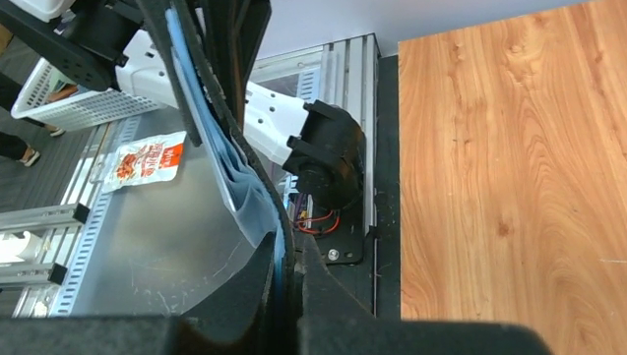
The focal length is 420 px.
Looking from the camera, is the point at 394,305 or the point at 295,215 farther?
the point at 295,215

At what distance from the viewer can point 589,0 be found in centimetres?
62.2

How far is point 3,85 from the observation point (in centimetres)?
226.0

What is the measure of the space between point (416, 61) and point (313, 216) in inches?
11.63

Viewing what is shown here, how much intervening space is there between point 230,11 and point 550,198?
43.9 centimetres

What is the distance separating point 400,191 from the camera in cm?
55.5

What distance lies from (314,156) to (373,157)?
0.577ft

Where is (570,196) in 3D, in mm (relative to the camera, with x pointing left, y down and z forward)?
(-283, 21, 466)

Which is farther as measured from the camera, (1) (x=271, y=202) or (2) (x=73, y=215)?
(2) (x=73, y=215)

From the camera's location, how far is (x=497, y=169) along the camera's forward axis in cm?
51.3

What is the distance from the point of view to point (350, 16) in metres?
0.696

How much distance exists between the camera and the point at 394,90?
0.654 m

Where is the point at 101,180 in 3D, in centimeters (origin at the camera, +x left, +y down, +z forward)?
(38.7, 0.6, 76.6)

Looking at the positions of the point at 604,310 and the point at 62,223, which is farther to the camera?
the point at 62,223

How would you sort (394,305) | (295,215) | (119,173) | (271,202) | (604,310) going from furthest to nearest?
(119,173)
(295,215)
(394,305)
(604,310)
(271,202)

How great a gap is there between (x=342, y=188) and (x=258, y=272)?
38.6 cm

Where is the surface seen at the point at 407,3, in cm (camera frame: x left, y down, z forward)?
(-14.5, -27.1, 66.5)

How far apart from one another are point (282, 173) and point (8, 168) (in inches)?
101.35

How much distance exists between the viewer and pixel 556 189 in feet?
1.559

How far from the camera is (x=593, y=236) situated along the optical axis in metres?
0.436

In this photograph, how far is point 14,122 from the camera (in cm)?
273.9

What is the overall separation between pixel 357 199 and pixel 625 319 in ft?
0.980

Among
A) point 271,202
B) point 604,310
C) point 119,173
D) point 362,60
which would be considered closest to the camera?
point 271,202
